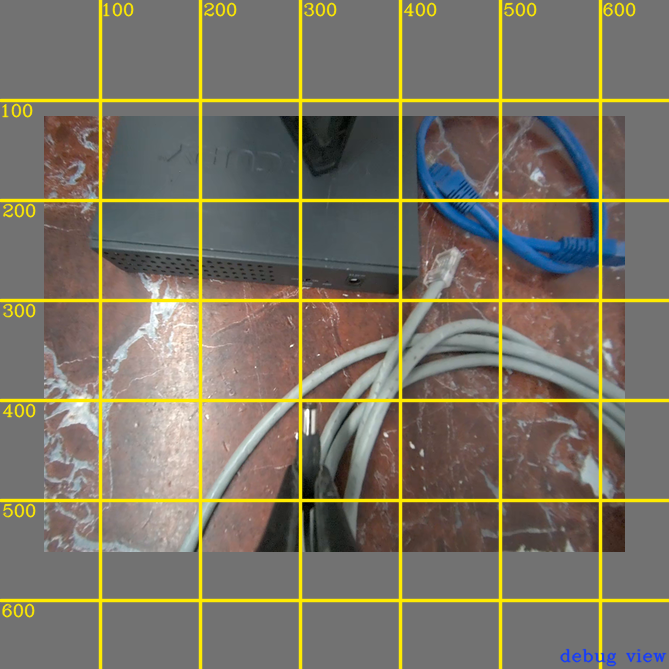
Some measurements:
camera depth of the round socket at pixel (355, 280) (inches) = 5.3
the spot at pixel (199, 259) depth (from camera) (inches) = 4.5
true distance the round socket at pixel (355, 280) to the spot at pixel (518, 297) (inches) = 4.1
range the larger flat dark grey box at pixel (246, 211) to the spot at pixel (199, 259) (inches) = 1.3
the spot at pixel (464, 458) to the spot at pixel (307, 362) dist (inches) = 3.7
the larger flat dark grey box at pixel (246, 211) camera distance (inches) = 4.6
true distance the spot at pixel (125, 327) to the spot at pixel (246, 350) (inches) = 2.6
